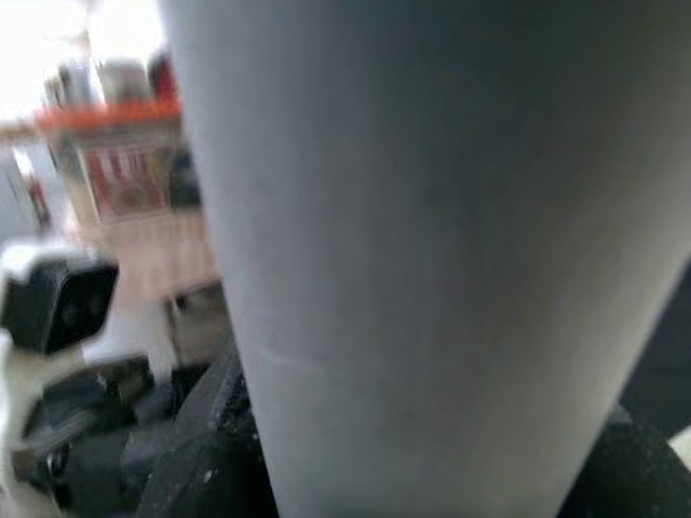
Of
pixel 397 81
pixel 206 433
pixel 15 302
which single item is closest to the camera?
pixel 397 81

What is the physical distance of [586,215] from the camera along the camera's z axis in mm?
42

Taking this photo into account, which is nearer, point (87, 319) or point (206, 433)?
point (206, 433)

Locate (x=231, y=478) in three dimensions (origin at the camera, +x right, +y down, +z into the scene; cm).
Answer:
(-1.6, 3.0, 6.0)

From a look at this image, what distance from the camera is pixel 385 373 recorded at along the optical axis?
0.050 meters

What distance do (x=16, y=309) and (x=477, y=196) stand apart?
0.655 feet

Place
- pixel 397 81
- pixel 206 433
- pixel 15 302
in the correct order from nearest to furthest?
pixel 397 81 → pixel 206 433 → pixel 15 302

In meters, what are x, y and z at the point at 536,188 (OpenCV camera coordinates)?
(0.017, -0.006, 0.040)

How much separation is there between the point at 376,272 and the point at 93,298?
18.2cm

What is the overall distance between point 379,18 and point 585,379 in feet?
0.153

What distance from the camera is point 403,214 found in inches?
1.65

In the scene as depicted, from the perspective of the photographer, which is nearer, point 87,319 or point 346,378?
point 346,378

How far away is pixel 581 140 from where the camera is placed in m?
0.039

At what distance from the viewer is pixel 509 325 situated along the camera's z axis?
0.046 metres

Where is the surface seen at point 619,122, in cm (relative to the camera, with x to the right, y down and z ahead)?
(2.4, -1.2, 3.8)

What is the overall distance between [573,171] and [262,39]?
3.1 cm

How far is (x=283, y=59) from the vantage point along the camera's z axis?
0.040m

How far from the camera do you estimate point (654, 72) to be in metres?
0.037

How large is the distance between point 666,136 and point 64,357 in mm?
211

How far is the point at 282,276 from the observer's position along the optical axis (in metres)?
0.050

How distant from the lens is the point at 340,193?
43mm

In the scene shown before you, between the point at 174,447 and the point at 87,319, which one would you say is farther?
the point at 87,319
